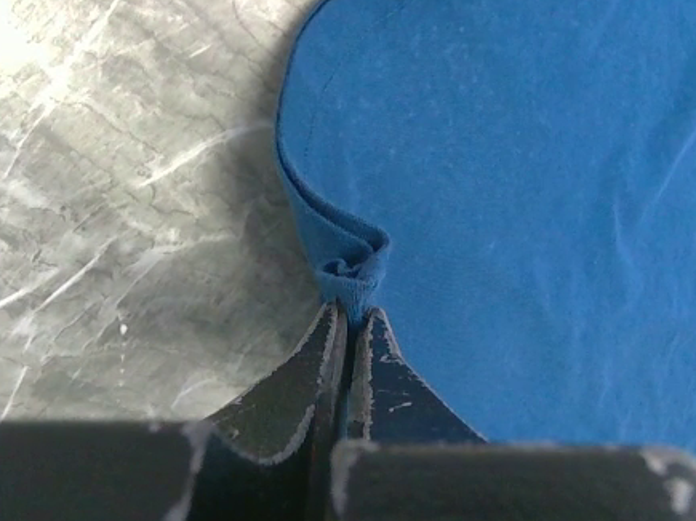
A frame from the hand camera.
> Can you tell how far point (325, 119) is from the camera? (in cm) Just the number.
21.2
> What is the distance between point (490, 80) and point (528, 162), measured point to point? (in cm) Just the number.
4.3
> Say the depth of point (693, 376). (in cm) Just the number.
38.9
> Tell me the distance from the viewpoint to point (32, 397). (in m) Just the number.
0.184
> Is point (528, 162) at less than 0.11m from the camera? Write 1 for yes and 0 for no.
0
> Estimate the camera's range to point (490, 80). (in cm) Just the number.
25.0
